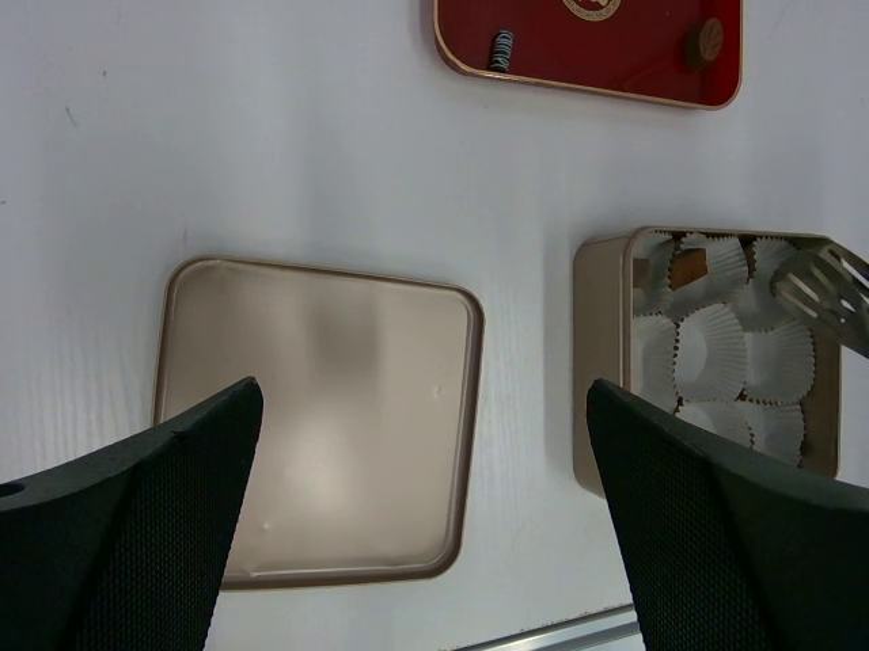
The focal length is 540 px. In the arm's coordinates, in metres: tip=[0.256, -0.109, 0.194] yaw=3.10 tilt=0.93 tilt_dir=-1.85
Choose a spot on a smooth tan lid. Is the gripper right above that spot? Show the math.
Smooth tan lid: pixel (363, 362)
Going straight down, the gripper lands at: (334, 363)
Offset right in the picture ≈ 0.018 m
Offset up in the picture ≈ 0.001 m
Picture right, in the arm's axes = (cos(yaw), sin(yaw)) = (cos(3.10), sin(3.10)) = (-0.999, 0.042)
Picture up, in the arm's axes = (-sin(yaw), cos(yaw)) = (-0.042, -0.999)
Move = offset right × picture right + offset up × picture up = 0.018 × (-0.999, 0.042) + 0.001 × (-0.042, -0.999) = (-0.018, 0.000) m
New position = tip + move = (0.256, -0.109) + (-0.018, 0.000) = (0.238, -0.109) m
Distance to move = √((-0.018)² + 0.000²) = 0.018 m
Lined up (within 0.02 m)? 0.018 < 0.02, so yes
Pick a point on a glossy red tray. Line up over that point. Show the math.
Glossy red tray: pixel (626, 53)
Going straight down, the gripper lands at: (334, 363)
Offset right in the picture ≈ 0.204 m
Offset up in the picture ≈ 0.220 m
Picture right, in the arm's axes = (cos(yaw), sin(yaw)) = (cos(3.10), sin(3.10)) = (-0.999, 0.042)
Picture up, in the arm's axes = (-sin(yaw), cos(yaw)) = (-0.042, -0.999)
Move = offset right × picture right + offset up × picture up = 0.204 × (-0.999, 0.042) + 0.220 × (-0.042, -0.999) = (-0.213, -0.211) m
New position = tip + move = (0.256, -0.109) + (-0.213, -0.211) = (0.043, -0.320) m
Distance to move = √((-0.213)² + (-0.211)²) = 0.300 m
Already lined up (within 0.02 m)? 0.300 ≥ 0.02, so no
